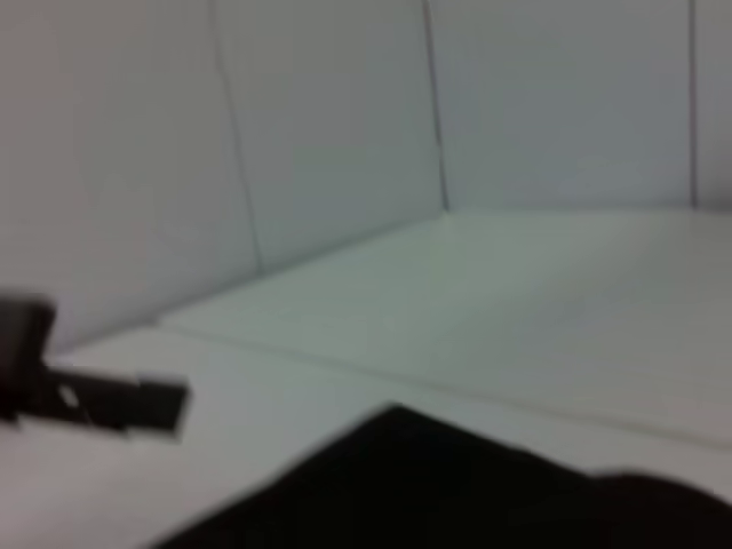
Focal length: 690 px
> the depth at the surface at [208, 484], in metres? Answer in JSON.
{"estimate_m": 0.406}
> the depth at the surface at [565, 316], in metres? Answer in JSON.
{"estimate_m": 0.591}
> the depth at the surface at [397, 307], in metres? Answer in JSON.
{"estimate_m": 0.687}
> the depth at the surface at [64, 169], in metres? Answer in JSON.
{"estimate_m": 0.751}
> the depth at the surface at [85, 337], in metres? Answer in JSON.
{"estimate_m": 0.760}
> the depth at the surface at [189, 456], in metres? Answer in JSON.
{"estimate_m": 0.443}
